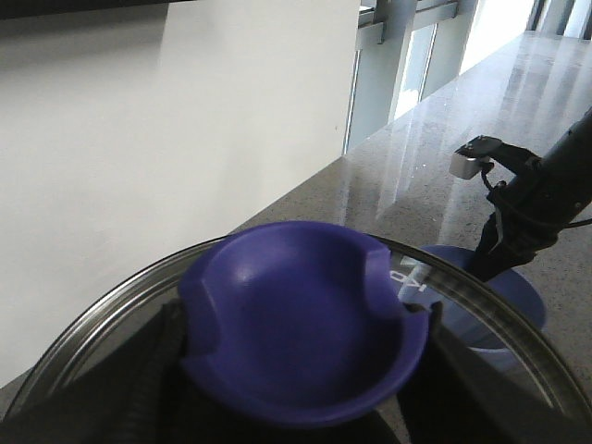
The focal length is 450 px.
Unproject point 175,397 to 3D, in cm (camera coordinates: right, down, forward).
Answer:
(-2.5, 3.9, 9.3)

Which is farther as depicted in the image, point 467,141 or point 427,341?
point 467,141

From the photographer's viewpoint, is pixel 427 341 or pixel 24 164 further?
pixel 24 164

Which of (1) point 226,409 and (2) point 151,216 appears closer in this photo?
(1) point 226,409

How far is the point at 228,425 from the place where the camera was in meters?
0.09

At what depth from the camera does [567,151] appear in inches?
16.79

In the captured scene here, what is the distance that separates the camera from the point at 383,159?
2.739ft

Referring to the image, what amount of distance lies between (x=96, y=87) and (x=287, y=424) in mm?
358

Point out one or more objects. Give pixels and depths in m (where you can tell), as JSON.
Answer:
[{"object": "glass lid", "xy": [481, 305]}, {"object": "purple knob", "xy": [302, 319], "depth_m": 0.102}]

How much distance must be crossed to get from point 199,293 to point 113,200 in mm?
356

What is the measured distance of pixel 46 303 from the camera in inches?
15.77

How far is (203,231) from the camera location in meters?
0.56

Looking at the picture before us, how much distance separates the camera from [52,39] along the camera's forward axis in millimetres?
327

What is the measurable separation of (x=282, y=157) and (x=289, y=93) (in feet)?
0.31

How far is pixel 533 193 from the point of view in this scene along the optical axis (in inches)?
17.43

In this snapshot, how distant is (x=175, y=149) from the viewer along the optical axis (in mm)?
468

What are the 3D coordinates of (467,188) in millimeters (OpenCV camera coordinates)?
(285, -26, 764)
